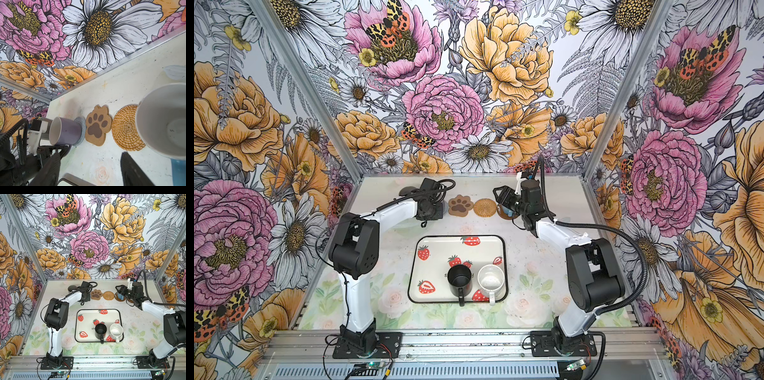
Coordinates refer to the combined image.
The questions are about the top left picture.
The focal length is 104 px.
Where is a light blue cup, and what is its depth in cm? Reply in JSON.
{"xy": [181, 119], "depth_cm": 18.5}
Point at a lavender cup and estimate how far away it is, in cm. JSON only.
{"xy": [65, 130], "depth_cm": 33.5}
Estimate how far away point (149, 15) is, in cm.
27.2
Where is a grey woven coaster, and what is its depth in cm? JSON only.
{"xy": [81, 127], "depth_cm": 40.0}
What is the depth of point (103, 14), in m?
0.281
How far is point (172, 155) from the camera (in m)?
0.107
